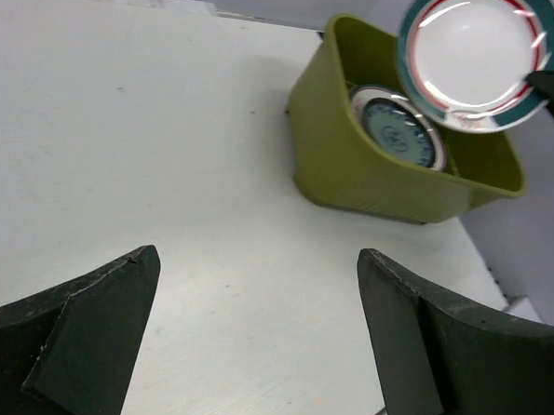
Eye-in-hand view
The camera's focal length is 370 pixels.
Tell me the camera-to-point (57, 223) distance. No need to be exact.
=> 38 cm.
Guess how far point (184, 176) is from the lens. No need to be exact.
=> 48 cm.
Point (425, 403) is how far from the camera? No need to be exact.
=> 8 cm.
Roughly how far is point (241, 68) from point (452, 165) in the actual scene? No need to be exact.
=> 45 cm.
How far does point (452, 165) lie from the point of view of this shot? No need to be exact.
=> 73 cm.
